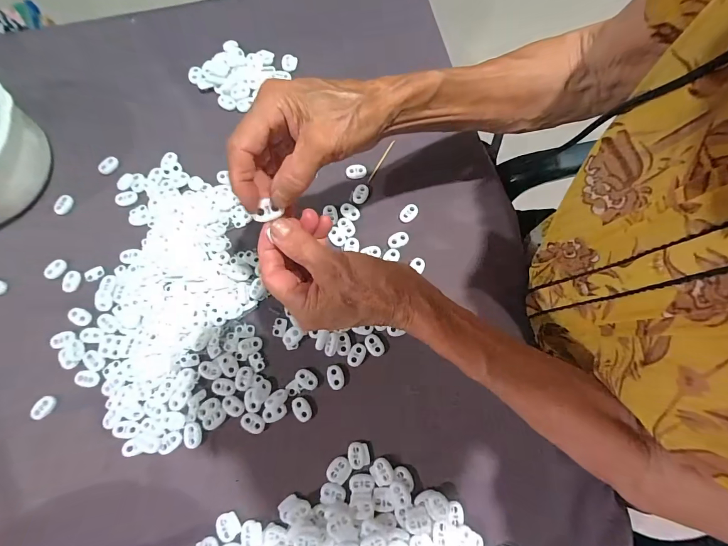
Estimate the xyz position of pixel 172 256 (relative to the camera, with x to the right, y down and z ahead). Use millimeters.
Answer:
(-194, -17, 361)

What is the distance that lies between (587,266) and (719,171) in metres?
0.121

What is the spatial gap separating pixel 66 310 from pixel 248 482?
0.246 metres

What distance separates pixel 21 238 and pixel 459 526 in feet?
1.658

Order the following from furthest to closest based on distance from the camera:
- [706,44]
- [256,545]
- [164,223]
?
[164,223] → [256,545] → [706,44]

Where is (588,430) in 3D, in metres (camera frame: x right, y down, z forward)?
(0.152, 0.106, 0.241)

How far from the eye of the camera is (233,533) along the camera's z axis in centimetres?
30.8

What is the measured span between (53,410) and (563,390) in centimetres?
43.9

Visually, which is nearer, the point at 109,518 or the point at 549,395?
the point at 549,395

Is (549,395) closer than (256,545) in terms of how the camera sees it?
Yes

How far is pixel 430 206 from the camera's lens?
1.282 ft

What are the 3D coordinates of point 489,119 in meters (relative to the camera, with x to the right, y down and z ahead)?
(0.105, -0.128, 0.299)

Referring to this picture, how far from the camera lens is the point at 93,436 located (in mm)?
331

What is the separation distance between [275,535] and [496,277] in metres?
0.329

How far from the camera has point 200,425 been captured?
1.078 ft

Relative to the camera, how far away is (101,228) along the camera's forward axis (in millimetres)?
379

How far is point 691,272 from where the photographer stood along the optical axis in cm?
20.5

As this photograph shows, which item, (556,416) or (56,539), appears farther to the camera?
(56,539)

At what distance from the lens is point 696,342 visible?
198 millimetres

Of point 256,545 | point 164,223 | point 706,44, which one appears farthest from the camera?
point 164,223

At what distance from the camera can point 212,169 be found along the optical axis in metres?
0.394

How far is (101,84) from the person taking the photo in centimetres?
42.2

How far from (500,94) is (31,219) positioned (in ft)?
1.549
